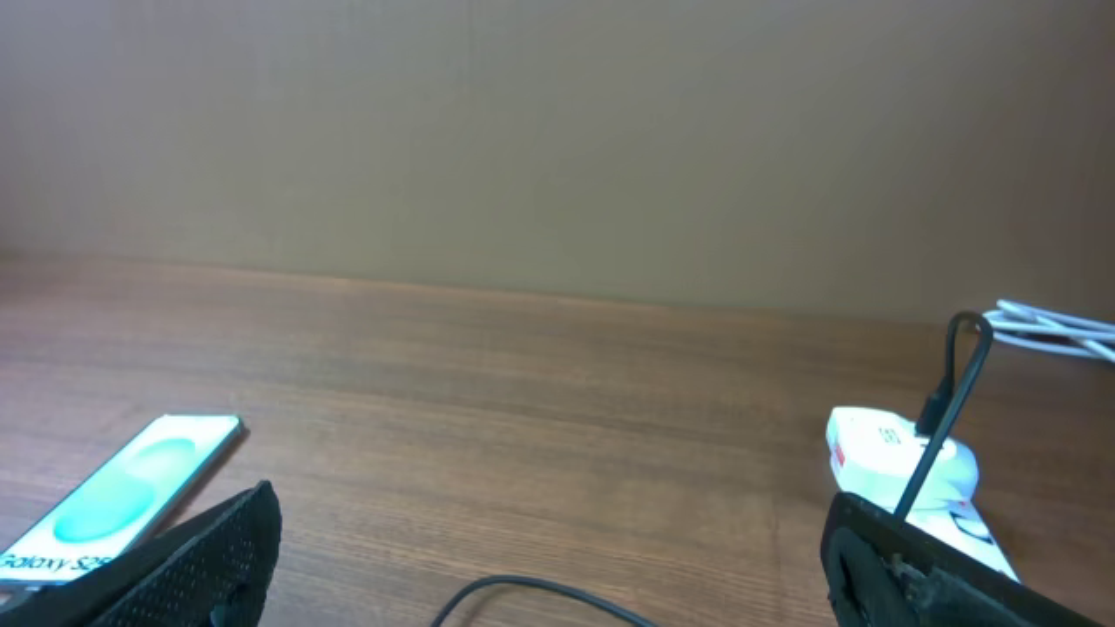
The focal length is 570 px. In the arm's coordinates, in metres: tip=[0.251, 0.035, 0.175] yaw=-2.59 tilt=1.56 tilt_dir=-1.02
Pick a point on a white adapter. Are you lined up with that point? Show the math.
White adapter: pixel (877, 446)
Spot straight below the gripper: below the picture
Gap right in the picture ≈ 0.183 m
Gap up in the picture ≈ 0.185 m
Picture right, in the arm's axes = (cos(yaw), sin(yaw)) = (cos(-2.59), sin(-2.59)) = (-0.852, -0.524)
Picture up, in the arm's axes = (-sin(yaw), cos(yaw)) = (0.524, -0.852)
Move = gap right × picture right + gap up × picture up = 0.183 × (-0.852, -0.524) + 0.185 × (0.524, -0.852) = (-0.059, -0.254) m
New position = tip + move = (0.251, 0.035) + (-0.059, -0.254) = (0.192, -0.219) m
Length of the move = √((-0.059)² + (-0.254)²) = 0.261 m
Lined up (within 0.02 m)? 0.261 ≥ 0.02, so no
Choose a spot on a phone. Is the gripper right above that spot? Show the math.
Phone: pixel (101, 519)
Spot straight below the gripper: below the picture
Gap right in the picture ≈ -0.262 m
Gap up in the picture ≈ 0.170 m
Picture right, in the arm's axes = (cos(yaw), sin(yaw)) = (cos(-2.59), sin(-2.59)) = (-0.852, -0.524)
Picture up, in the arm's axes = (-sin(yaw), cos(yaw)) = (0.524, -0.852)
Move = gap right × picture right + gap up × picture up = -0.262 × (-0.852, -0.524) + 0.170 × (0.524, -0.852) = (0.312, -0.008) m
New position = tip + move = (0.251, 0.035) + (0.312, -0.008) = (0.563, 0.027) m
Length of the move = √(0.312² + (-0.008)²) = 0.312 m
Lined up (within 0.02 m)? 0.312 ≥ 0.02, so no
